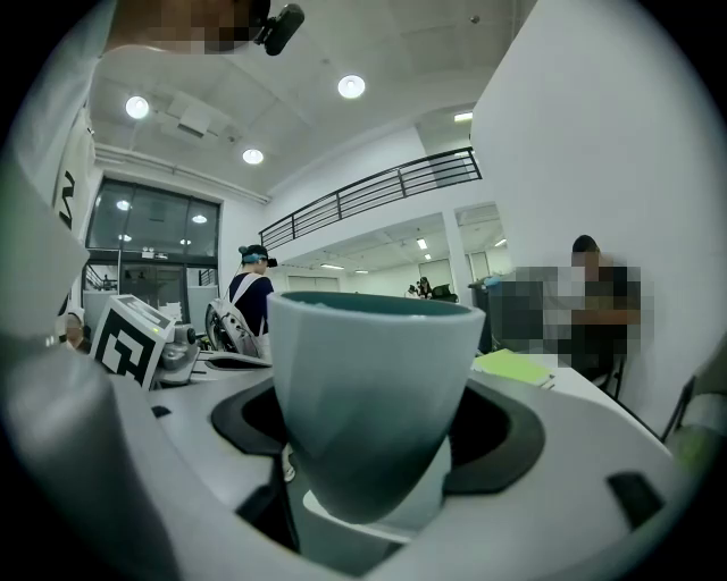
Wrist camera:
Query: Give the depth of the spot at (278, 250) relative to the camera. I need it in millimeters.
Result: 4567 mm
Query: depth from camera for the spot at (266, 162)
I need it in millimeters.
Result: 3980 mm
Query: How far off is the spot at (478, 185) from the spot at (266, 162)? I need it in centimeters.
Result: 551.0 cm
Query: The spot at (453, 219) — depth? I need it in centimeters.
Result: 267.5 cm
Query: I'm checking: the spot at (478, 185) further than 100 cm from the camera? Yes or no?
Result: Yes
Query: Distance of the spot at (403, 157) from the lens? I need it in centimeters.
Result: 316.7 cm
